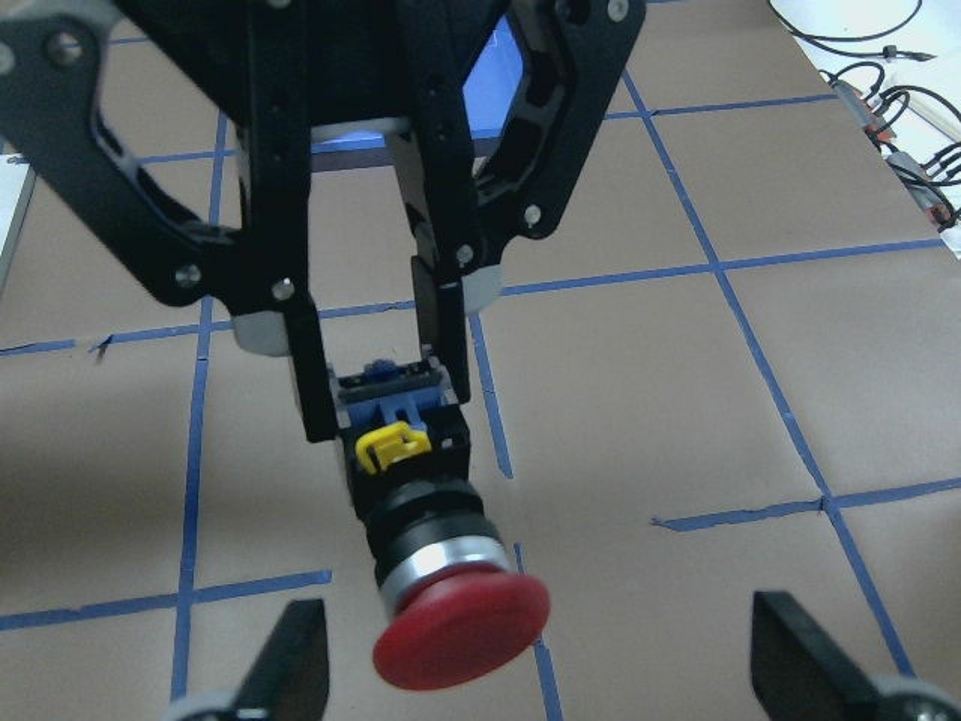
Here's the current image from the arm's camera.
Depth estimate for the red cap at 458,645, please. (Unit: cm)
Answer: 16.4 cm
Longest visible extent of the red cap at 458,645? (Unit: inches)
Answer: 1.7 in
